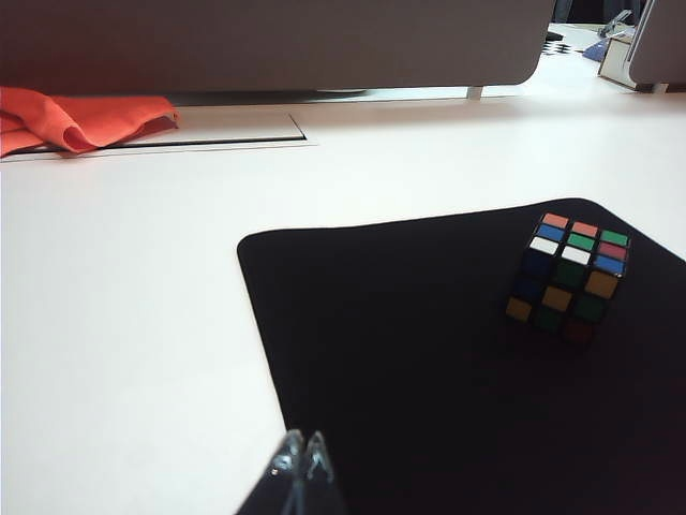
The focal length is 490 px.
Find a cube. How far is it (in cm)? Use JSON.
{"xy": [572, 268], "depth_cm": 29.8}
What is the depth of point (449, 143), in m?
0.620
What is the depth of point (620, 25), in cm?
141.0
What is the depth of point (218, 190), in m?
0.467
